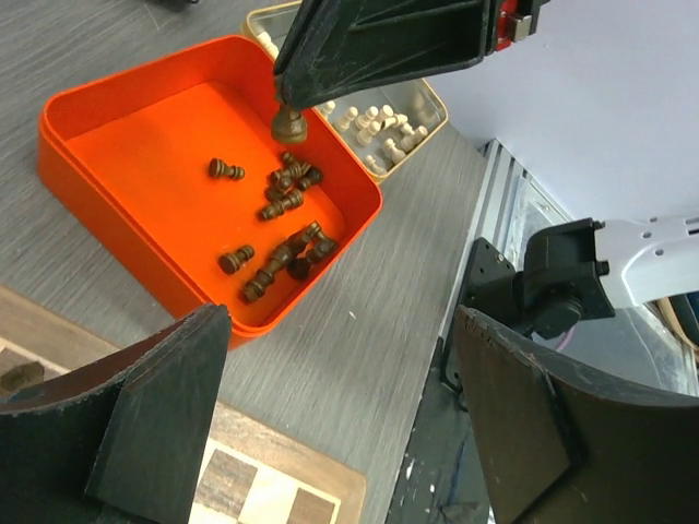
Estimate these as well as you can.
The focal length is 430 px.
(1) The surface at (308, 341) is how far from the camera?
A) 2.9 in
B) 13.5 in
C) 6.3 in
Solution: B
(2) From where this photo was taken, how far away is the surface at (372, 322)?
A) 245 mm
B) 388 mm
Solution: B
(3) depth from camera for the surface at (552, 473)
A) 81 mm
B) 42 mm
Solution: A
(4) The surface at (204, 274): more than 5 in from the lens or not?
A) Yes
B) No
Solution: A
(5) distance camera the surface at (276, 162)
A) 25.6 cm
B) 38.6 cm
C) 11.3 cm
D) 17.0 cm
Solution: B
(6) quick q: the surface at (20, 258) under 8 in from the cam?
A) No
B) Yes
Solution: A
